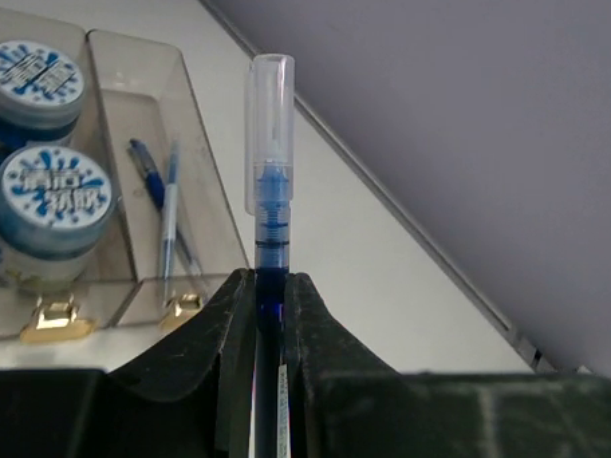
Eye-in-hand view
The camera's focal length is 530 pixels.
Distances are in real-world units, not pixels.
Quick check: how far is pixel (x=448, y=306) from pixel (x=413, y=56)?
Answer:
0.269 m
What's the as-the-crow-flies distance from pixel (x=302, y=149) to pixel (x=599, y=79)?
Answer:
0.289 m
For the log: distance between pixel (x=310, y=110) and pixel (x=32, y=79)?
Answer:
0.374 m
